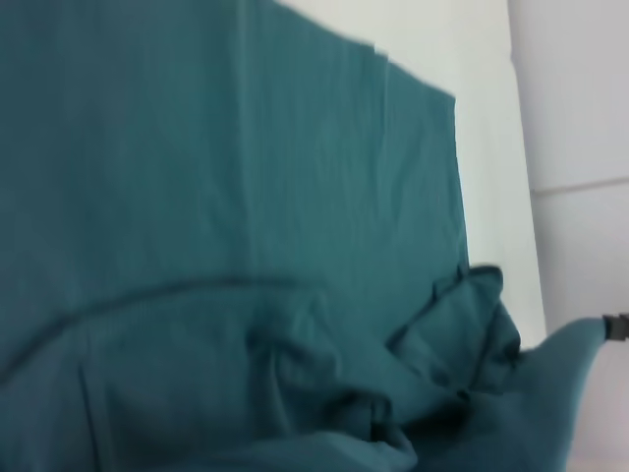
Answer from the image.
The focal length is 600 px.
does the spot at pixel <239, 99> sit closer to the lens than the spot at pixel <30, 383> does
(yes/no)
No.
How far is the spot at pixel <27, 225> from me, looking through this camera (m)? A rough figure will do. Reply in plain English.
Approximately 0.23 m.
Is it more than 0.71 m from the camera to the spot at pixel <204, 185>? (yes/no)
No.
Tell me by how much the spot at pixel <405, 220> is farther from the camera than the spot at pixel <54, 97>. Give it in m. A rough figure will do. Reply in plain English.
That's about 0.27 m.
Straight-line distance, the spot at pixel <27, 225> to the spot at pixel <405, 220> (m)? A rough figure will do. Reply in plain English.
Straight line: 0.35 m.
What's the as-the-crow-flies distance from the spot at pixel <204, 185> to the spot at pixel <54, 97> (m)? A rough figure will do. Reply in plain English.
Estimated: 0.09 m.
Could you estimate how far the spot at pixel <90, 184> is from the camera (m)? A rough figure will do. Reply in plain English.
0.26 m from the camera.
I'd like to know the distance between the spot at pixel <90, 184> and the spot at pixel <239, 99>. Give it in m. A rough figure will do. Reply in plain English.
That's roughly 0.12 m.
